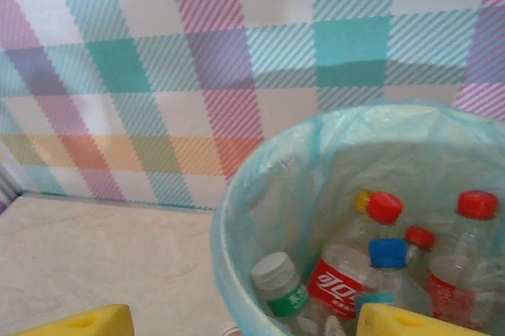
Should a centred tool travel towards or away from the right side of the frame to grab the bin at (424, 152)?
Towards.
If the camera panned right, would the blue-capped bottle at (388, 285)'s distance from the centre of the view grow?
No.
